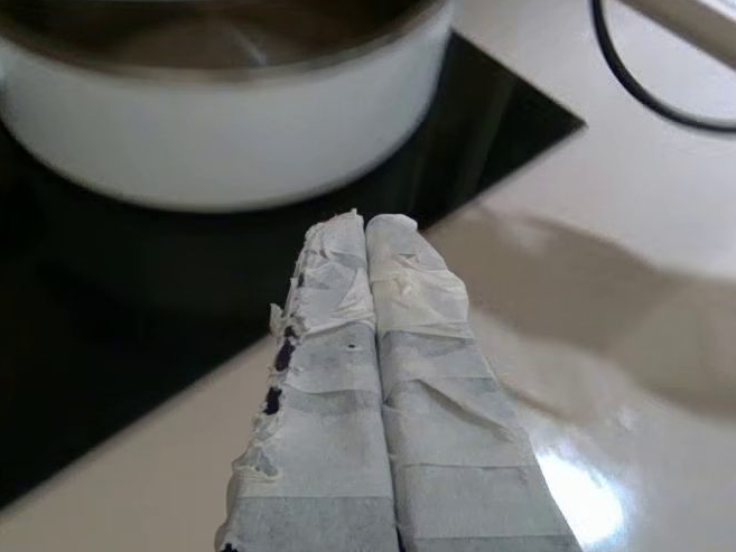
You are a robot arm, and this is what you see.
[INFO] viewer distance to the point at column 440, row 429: 9.1 centimetres
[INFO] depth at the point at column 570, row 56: 59.5 centimetres
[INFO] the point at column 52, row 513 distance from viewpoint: 33.4 centimetres
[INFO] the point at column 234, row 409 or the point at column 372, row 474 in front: The point at column 372, row 474
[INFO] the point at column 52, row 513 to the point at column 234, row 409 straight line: 10.2 centimetres
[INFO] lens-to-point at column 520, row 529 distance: 8.0 centimetres
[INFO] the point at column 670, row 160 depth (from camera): 53.3 centimetres
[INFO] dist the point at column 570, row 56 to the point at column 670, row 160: 12.4 centimetres
